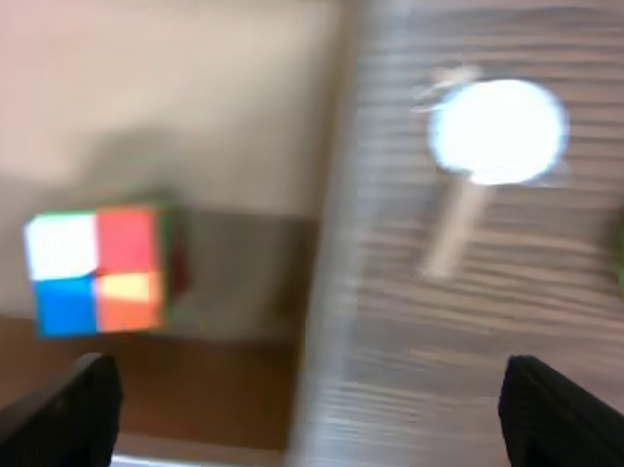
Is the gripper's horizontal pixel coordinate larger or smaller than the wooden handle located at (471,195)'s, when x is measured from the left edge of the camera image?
Smaller.

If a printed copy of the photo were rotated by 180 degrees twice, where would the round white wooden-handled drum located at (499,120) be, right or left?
Right.

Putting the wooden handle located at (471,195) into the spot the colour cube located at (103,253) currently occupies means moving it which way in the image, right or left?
Left.

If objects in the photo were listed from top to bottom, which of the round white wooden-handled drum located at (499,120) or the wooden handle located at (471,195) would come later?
The wooden handle.

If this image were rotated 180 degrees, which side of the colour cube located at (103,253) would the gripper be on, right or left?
Left.

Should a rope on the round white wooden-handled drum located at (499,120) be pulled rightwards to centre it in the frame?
No.

